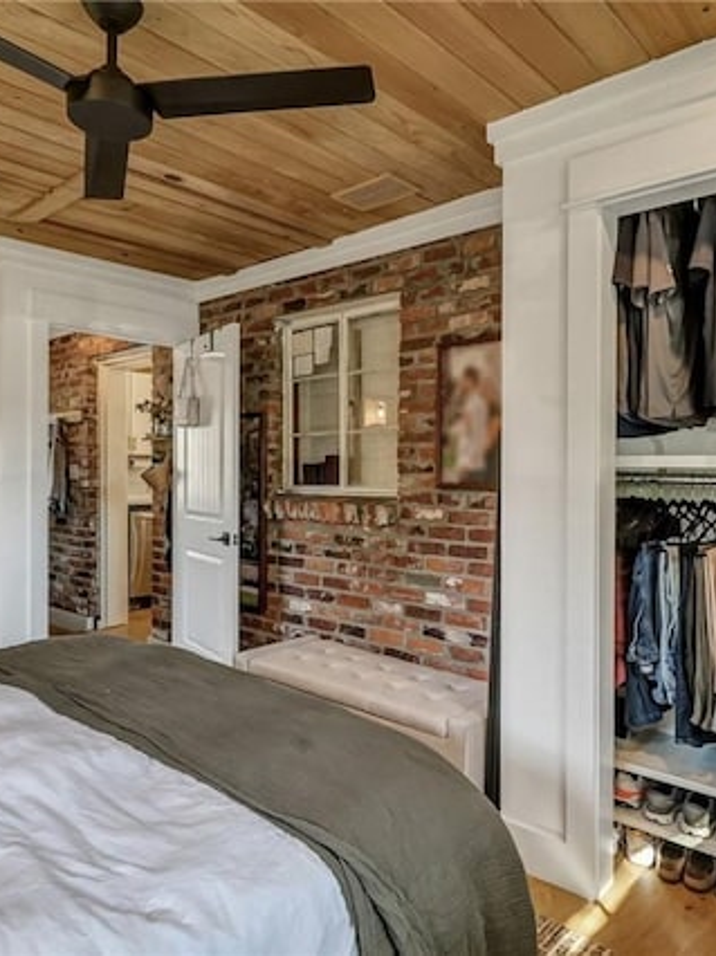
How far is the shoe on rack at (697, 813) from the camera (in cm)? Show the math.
Edge pixels: (695, 793), (695, 838)
Real size ≈ 14.3 cm
Apparent size = 838 - 793 = 45 px
Focal length ≈ 710 px
Distance = focal length * real size / apparent size = 710 * 14.3 / 45 = 225.6 cm
